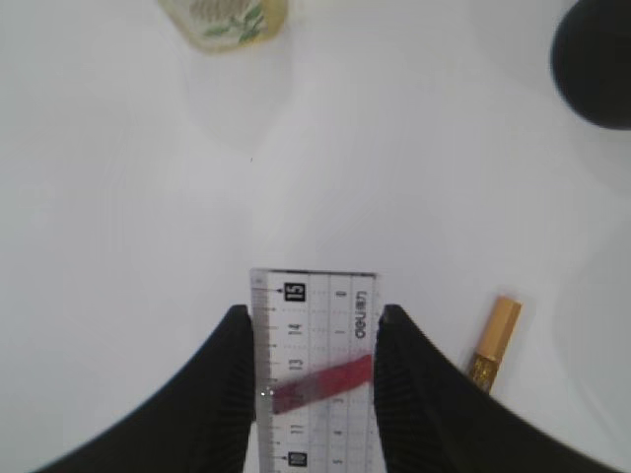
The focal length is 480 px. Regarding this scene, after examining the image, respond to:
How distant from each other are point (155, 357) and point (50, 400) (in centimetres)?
6.6

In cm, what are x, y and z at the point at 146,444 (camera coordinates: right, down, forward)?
(-2.3, 3.1, 6.6)

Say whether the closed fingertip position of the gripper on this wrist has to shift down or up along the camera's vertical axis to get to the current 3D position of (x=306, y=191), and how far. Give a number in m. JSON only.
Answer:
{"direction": "up", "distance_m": 0.040}

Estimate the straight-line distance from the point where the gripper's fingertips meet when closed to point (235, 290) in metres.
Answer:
0.159

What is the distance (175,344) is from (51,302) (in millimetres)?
77

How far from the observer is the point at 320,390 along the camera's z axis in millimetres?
117

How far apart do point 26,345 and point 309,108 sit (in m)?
0.212

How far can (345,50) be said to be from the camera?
0.271 m

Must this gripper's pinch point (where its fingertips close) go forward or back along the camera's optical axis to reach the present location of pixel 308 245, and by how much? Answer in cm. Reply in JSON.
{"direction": "forward", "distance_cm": 14.9}

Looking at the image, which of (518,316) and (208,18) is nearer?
(208,18)

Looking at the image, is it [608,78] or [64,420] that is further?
[64,420]

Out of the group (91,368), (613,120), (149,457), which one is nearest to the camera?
(149,457)

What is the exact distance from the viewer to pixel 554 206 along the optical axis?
260 millimetres

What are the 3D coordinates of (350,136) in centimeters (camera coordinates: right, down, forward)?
(1.8, -4.6, 27.0)

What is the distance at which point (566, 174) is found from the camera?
0.855 feet

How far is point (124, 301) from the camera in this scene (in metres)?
0.278

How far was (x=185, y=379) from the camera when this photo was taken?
0.084m

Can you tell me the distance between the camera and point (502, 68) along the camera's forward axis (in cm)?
26.4

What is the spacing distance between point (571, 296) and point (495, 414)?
8.45 inches

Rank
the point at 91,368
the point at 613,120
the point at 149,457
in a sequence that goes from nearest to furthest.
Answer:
1. the point at 149,457
2. the point at 613,120
3. the point at 91,368

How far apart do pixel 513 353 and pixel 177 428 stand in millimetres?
230

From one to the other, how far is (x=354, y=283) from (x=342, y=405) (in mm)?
33

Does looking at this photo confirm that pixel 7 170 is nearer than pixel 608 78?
No

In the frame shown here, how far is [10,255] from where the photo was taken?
28.4cm

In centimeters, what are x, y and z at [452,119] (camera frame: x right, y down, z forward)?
(7.4, -5.4, 26.6)

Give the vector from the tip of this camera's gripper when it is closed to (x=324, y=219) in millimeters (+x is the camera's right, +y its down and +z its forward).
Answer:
(5, -25, 149)

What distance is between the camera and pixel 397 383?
3.54 inches
